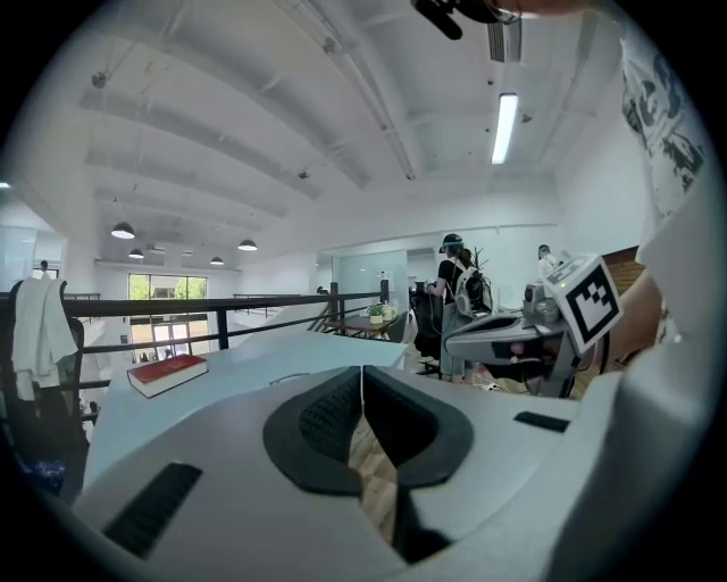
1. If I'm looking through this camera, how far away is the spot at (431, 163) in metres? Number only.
2.92
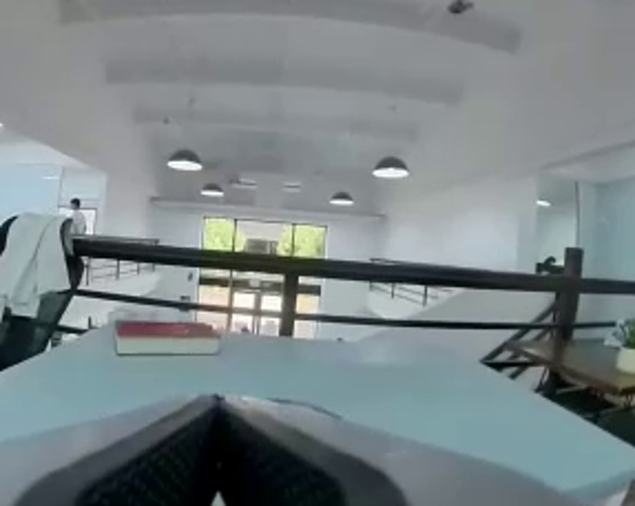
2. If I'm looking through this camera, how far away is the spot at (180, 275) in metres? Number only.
6.69
